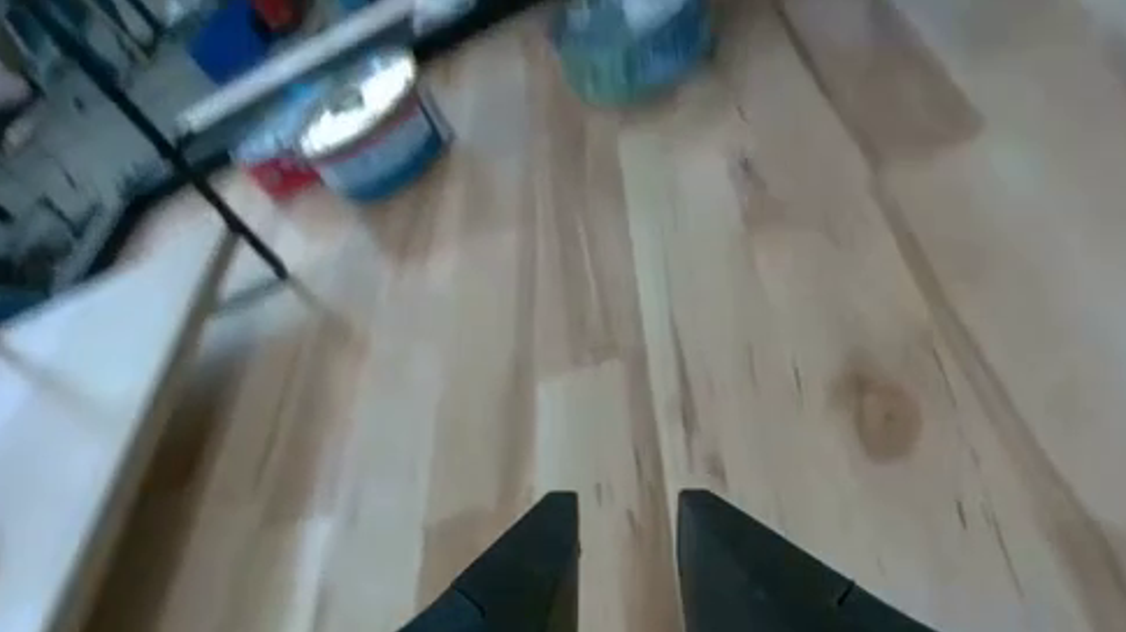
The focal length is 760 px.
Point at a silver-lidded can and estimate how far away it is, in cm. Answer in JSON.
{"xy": [372, 135], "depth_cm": 40.8}
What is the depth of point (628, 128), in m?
0.36
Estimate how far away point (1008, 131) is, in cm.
25.1
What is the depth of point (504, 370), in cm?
29.3
